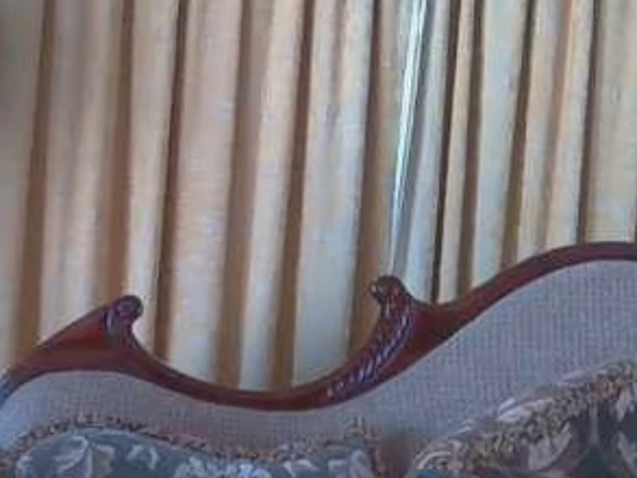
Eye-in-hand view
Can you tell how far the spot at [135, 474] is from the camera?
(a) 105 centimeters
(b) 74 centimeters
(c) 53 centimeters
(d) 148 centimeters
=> (d) 148 centimeters
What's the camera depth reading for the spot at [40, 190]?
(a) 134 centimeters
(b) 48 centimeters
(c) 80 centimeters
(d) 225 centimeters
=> (d) 225 centimeters
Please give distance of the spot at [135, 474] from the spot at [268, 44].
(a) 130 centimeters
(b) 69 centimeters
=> (a) 130 centimeters
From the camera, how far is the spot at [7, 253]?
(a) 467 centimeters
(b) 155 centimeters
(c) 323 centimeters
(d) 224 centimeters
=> (d) 224 centimeters
